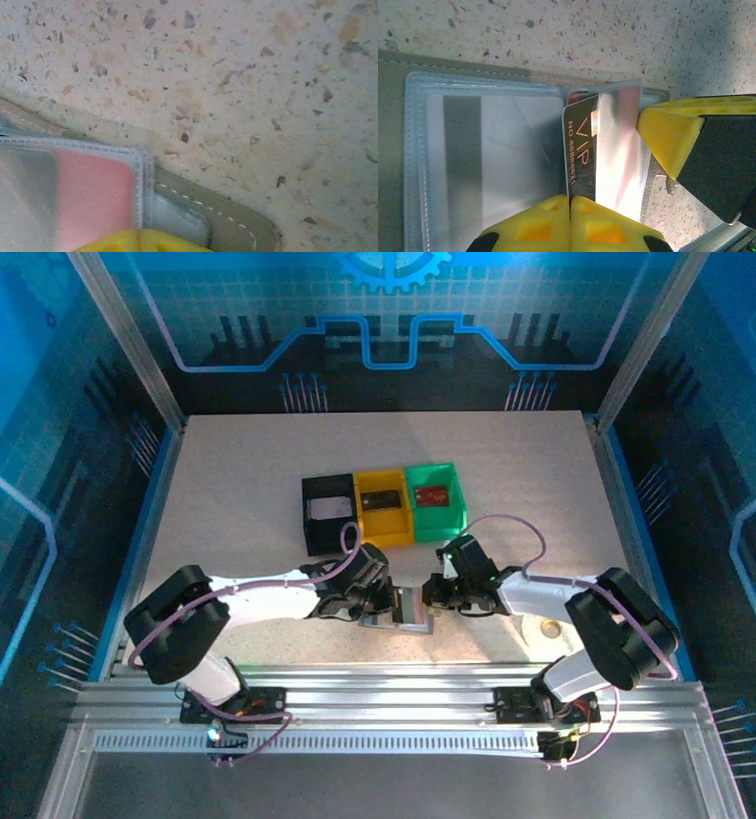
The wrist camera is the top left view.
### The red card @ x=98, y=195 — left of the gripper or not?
Yes

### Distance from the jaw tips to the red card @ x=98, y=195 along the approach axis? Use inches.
0.3

